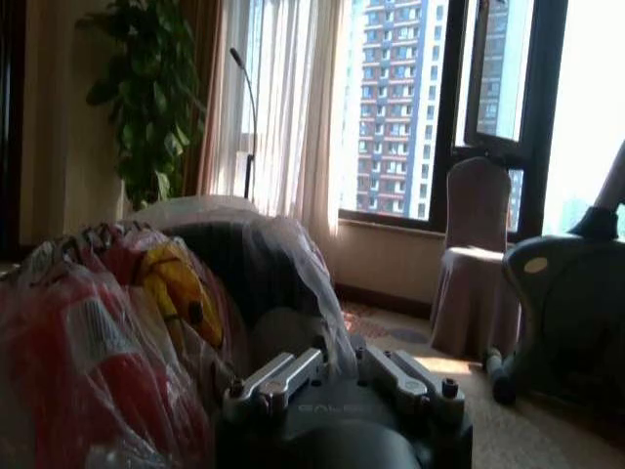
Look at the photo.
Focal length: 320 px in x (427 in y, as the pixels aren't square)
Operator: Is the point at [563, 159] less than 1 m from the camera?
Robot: no
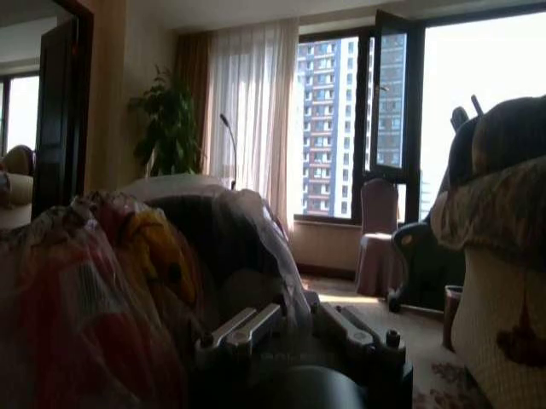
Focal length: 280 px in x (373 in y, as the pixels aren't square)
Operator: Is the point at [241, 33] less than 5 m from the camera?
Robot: yes
